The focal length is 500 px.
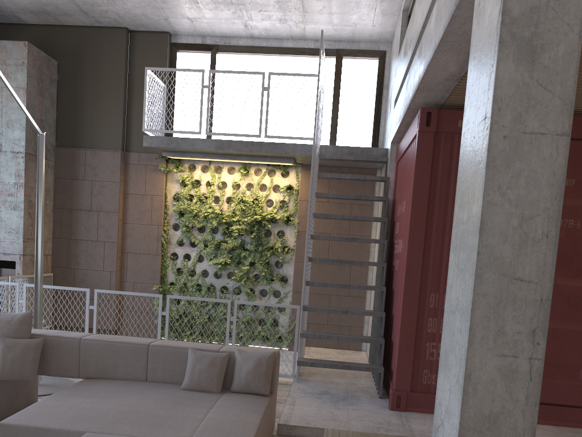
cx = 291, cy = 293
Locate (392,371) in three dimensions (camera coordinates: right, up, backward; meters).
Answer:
(1.15, -0.89, -5.66)

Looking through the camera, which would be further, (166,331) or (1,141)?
(1,141)

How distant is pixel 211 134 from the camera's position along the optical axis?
24.3 feet

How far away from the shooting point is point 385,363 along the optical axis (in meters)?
6.49

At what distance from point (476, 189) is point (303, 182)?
608 cm

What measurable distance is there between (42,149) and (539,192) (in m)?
4.94

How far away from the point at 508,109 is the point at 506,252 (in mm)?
605

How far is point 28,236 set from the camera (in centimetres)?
788

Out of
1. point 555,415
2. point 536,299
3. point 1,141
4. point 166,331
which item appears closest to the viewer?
point 536,299

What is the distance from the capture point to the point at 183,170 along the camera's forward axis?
8.44m

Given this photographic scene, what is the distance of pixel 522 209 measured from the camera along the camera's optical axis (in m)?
2.14

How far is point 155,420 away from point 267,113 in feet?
17.2

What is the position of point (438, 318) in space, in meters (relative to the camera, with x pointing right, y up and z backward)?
(1.52, -0.26, -5.15)

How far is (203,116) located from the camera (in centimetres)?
842

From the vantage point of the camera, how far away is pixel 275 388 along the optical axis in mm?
4381

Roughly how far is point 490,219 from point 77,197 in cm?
784

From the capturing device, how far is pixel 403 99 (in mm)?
5691

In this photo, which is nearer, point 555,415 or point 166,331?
point 555,415

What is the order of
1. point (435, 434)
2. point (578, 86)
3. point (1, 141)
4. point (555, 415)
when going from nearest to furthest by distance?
point (435, 434)
point (578, 86)
point (555, 415)
point (1, 141)

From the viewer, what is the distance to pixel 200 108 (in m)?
7.39

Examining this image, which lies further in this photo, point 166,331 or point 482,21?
point 166,331

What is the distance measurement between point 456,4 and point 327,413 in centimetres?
359

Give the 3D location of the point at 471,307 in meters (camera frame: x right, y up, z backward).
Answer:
(0.79, -0.06, -2.19)
